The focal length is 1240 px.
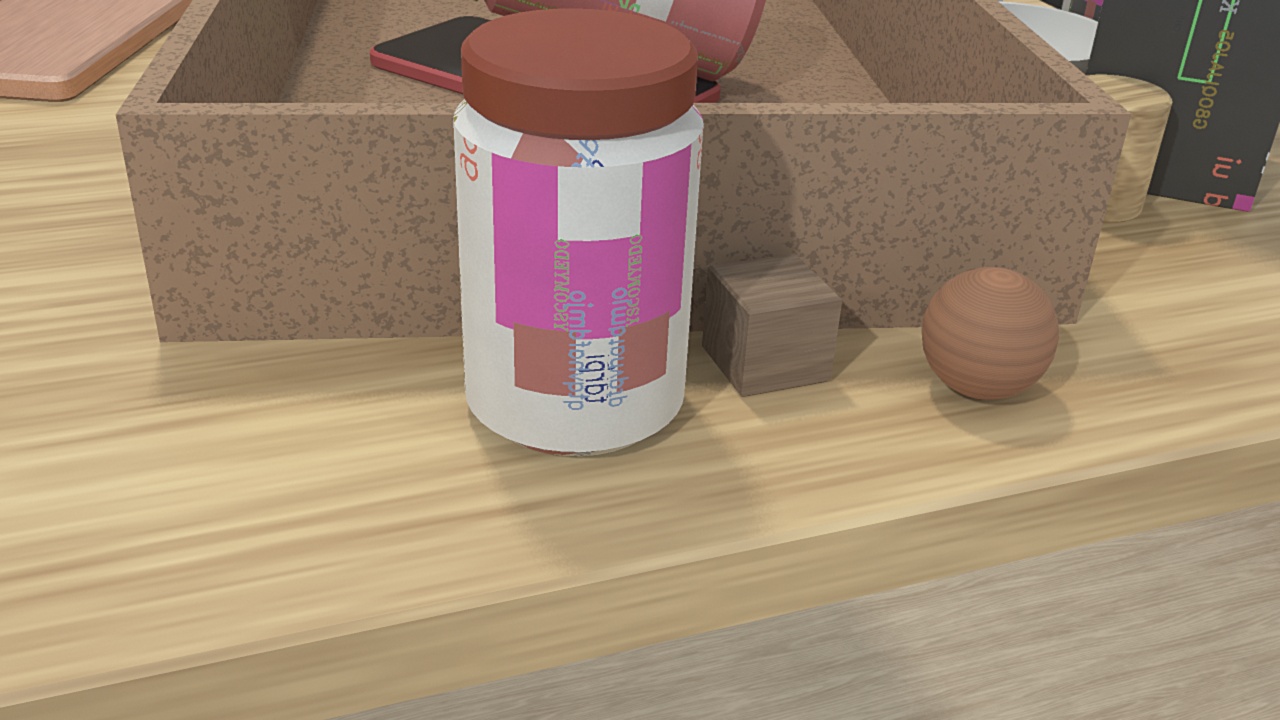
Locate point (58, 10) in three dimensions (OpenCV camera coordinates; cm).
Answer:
(-29.3, -17.6, 62.5)

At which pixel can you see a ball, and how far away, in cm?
(990,333), 35.5 cm

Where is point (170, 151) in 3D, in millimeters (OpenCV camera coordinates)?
(-135, -60, 356)

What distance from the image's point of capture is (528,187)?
0.299m

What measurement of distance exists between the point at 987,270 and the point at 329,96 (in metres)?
0.327

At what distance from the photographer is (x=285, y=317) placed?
388 mm

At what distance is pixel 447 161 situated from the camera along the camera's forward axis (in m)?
0.366

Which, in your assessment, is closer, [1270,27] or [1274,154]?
[1270,27]

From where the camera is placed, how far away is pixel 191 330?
387 millimetres

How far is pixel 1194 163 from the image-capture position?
1.647ft

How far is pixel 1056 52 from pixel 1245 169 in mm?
122

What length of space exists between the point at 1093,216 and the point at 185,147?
11.02 inches

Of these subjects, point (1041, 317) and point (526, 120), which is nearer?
point (526, 120)

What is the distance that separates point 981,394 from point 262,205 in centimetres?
22.0

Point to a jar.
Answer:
(576,225)

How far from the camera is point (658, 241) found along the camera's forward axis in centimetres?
31.4

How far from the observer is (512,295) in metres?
0.317

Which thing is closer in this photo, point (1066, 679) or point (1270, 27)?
point (1270, 27)

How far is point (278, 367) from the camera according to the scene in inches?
14.93
